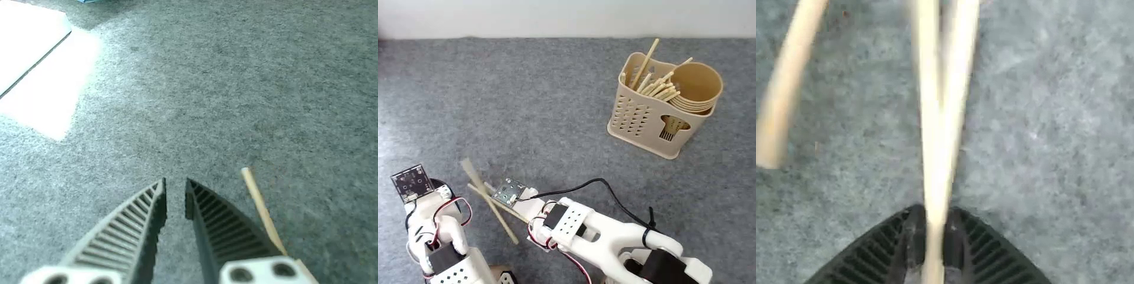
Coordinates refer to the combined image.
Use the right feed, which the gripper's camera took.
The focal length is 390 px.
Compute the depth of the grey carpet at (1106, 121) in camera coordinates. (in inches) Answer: 4.4 in
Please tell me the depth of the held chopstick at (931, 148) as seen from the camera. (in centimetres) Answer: 11.2 cm
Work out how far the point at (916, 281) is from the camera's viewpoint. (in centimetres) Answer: 12.4 cm
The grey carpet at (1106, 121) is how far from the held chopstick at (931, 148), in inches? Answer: 2.0 in
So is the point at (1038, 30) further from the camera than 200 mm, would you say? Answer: no
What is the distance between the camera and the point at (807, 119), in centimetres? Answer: 11.5 cm
